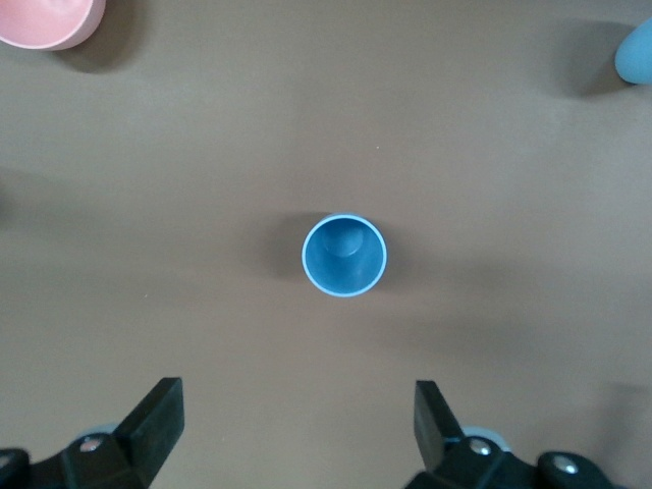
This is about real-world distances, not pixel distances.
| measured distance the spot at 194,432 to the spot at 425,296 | 361 mm |
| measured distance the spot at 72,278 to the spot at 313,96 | 371 mm |
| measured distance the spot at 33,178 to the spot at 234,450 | 431 mm |
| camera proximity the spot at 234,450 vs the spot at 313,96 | The spot at 313,96 |
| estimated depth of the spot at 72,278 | 489 mm |
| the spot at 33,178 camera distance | 464 mm |
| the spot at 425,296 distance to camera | 485 mm |
